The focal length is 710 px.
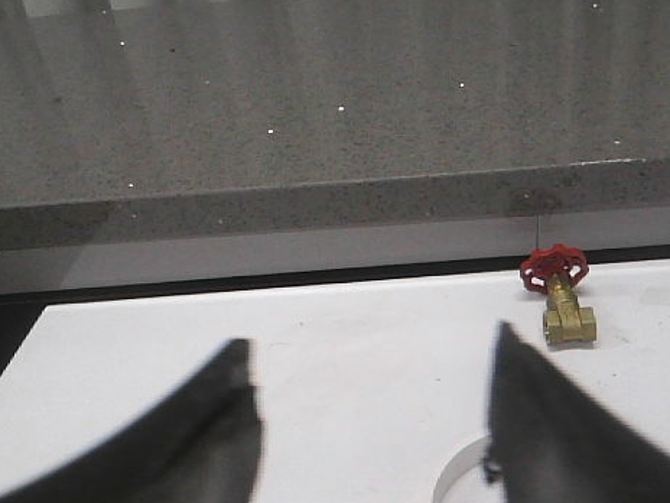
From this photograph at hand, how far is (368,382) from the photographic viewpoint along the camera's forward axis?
49.9 centimetres

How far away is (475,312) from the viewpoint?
1.791 feet

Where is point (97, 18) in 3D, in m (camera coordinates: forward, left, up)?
(1.107, 0.362, 0.357)

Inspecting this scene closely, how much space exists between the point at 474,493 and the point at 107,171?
1.323ft

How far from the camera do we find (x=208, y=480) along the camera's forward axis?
9.1 centimetres

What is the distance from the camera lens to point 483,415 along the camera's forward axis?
0.46m

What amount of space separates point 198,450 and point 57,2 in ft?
3.99

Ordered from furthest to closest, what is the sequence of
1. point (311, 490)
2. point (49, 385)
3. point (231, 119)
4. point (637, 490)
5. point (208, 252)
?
1. point (231, 119)
2. point (208, 252)
3. point (49, 385)
4. point (311, 490)
5. point (637, 490)

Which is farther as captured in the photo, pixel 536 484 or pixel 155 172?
pixel 155 172

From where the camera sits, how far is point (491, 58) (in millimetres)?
751

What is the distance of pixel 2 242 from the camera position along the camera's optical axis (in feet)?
1.99

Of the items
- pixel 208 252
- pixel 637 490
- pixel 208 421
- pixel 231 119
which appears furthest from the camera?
pixel 231 119

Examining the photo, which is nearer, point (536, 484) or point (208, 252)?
point (536, 484)

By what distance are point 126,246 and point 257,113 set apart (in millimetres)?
189

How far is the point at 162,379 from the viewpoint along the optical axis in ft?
1.74

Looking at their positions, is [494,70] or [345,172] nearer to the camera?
[345,172]

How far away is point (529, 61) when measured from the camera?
729mm

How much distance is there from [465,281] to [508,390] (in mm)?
486

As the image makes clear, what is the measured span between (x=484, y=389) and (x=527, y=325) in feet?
0.24

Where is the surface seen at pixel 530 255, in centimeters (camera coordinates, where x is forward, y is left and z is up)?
(58.3, -16.3, -0.3)

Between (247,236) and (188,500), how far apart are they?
19.97 inches

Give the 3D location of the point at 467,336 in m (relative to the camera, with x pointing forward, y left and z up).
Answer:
(0.525, -0.099, -0.063)

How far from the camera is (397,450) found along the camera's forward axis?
446mm
